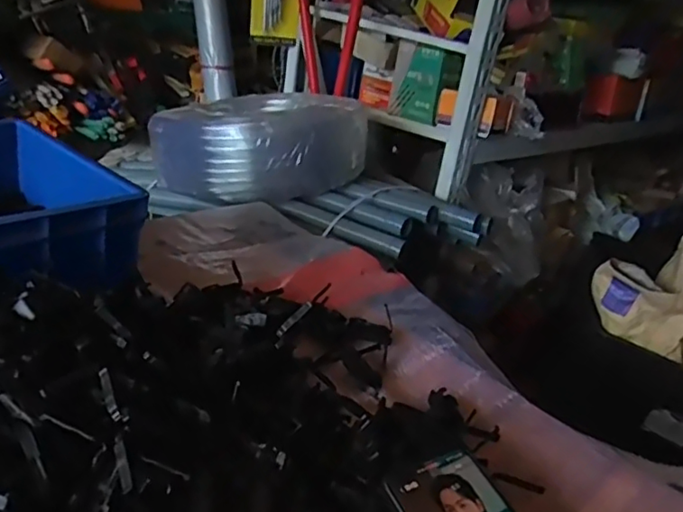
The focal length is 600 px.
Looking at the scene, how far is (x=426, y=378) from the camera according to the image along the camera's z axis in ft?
1.89

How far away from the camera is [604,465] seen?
508mm

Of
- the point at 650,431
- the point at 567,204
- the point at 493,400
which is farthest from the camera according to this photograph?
the point at 567,204

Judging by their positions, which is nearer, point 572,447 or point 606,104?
point 572,447

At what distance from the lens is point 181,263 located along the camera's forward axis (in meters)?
0.69

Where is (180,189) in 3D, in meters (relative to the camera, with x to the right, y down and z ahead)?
(-0.264, -0.109, 0.991)

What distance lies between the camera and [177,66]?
2.03 metres

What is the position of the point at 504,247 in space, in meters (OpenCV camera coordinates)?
(0.348, -0.018, 1.282)

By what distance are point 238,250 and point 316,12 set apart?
72.0cm

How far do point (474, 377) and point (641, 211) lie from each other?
1.58 metres

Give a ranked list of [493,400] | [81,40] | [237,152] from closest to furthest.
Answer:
1. [493,400]
2. [237,152]
3. [81,40]

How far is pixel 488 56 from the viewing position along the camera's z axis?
1.01 m

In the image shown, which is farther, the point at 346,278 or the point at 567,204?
the point at 567,204

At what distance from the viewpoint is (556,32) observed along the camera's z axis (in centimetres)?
116.2

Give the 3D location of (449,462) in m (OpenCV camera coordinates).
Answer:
(0.075, 0.144, 0.419)

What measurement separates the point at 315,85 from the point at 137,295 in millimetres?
884

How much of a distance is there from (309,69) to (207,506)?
3.536ft

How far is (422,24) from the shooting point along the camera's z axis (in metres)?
1.28

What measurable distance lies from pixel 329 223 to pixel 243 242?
16.8 cm

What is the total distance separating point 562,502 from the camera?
451 mm

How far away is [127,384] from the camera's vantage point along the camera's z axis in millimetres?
391

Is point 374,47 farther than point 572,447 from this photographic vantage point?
Yes

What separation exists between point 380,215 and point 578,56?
647mm
